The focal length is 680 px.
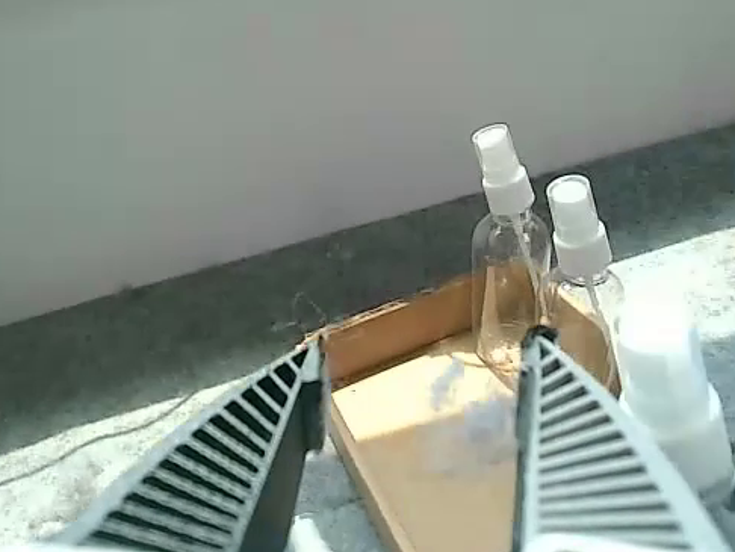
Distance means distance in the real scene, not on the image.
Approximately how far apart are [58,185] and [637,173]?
1.388ft

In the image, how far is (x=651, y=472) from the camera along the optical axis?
9.3cm

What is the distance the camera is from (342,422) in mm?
343

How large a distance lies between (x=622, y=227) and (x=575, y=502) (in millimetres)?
435

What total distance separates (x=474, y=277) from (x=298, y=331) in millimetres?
128

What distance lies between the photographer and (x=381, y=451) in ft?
1.215

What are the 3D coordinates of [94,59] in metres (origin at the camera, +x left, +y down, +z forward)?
(0.160, -0.127, 0.392)

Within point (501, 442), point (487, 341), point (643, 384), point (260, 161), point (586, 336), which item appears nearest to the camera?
point (643, 384)

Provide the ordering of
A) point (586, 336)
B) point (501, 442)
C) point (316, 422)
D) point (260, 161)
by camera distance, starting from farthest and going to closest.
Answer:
point (260, 161)
point (501, 442)
point (586, 336)
point (316, 422)

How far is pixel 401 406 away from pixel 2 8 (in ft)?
1.015

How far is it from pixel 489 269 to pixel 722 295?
170 mm

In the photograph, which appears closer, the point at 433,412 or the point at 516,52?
the point at 433,412

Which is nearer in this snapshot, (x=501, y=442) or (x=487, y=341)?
(x=501, y=442)

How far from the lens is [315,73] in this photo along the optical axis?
0.440 meters

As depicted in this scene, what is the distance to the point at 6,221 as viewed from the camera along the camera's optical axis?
1.428 feet

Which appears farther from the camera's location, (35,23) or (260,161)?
(260,161)

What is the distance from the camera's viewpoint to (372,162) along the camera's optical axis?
0.495 meters

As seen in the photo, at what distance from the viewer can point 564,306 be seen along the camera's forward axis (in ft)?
1.078

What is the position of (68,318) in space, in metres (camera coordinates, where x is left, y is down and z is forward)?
(0.210, 0.030, 0.476)

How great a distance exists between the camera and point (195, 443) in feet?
0.333

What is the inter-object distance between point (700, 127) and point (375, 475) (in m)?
0.414

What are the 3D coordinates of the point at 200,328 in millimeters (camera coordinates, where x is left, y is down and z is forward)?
(112, 36, 456)

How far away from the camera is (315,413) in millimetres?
123
